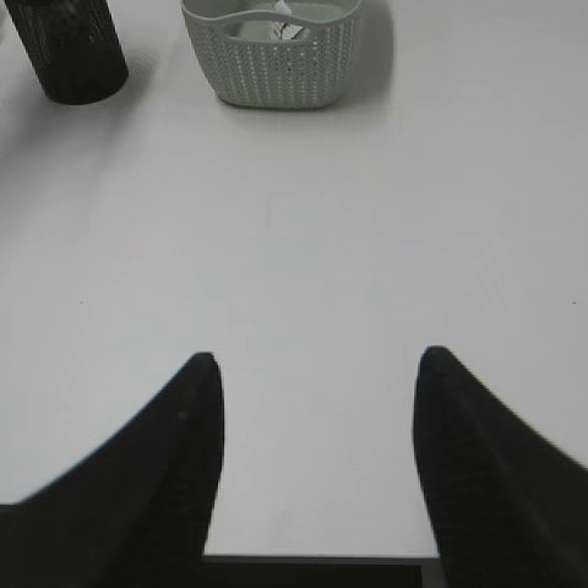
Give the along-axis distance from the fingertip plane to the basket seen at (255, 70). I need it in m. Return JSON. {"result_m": 0.413}
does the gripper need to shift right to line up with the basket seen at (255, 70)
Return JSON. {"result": false}
